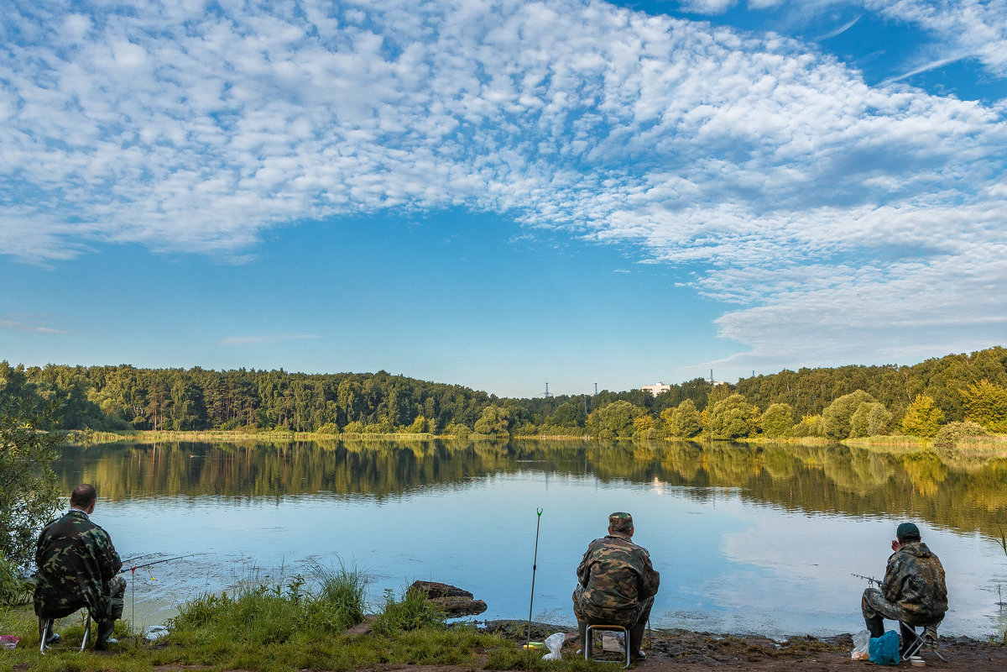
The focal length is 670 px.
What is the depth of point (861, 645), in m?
7.84
